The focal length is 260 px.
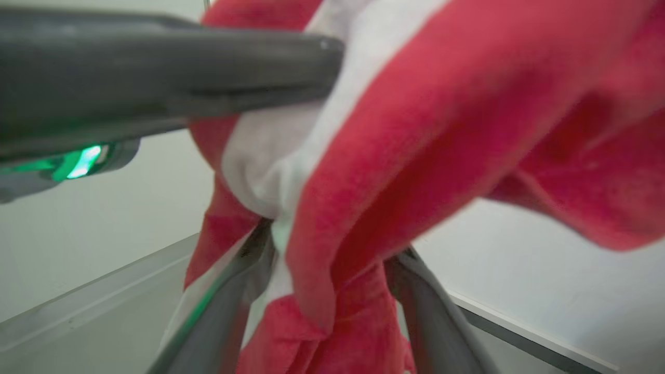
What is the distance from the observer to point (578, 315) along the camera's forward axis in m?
0.478

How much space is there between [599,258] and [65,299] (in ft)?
3.405

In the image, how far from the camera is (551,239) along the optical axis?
1.524ft

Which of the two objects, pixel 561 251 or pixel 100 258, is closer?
pixel 561 251

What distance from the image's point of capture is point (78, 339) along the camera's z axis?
48.9cm

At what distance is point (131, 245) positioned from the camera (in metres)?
0.579

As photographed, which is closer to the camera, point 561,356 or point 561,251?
point 561,251

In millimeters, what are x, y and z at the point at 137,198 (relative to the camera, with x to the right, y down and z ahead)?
(-432, -21, 557)

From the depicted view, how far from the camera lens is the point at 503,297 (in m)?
0.567

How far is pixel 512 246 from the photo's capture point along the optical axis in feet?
1.691

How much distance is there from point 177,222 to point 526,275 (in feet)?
2.702

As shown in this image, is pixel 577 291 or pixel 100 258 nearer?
pixel 577 291

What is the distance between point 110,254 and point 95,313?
138mm

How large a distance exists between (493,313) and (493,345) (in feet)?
0.239

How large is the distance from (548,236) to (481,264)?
0.482 ft

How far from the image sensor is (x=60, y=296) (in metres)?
0.485

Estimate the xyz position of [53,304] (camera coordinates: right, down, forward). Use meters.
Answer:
(-0.557, 0.194, 0.479)

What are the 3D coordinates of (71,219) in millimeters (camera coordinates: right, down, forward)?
(-507, 23, 475)

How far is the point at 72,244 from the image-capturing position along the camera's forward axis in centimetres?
48.6

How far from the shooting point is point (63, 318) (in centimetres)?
49.6

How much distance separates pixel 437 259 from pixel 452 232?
3.59 inches
